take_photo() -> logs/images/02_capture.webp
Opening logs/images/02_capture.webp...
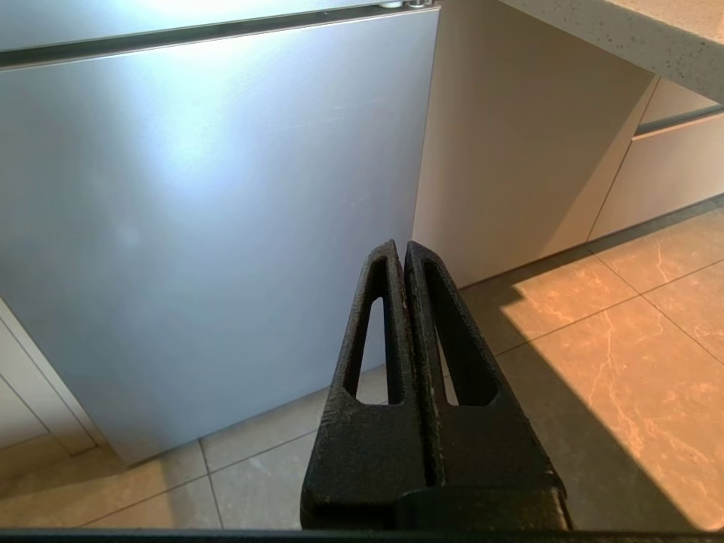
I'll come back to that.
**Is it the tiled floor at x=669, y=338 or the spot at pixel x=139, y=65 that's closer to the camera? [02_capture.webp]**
The spot at pixel x=139, y=65.

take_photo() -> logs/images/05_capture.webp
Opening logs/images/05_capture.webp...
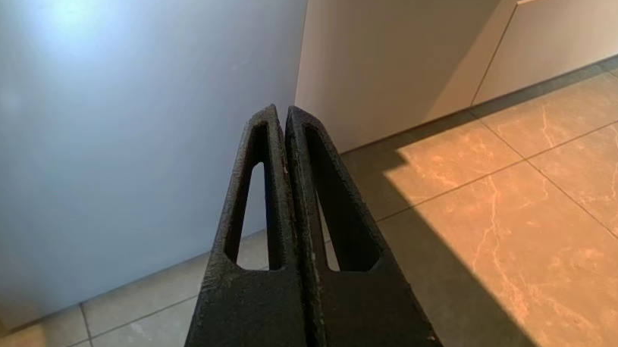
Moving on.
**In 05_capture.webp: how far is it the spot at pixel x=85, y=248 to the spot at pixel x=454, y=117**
104.4 centimeters.

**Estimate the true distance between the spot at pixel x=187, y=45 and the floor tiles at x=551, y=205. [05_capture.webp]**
99.3 centimeters.

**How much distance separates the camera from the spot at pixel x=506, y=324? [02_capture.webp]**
120.3 centimeters.

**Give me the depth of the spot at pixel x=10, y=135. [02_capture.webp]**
49.4 centimeters.

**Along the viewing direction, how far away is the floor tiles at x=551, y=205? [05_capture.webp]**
126.6 centimeters.

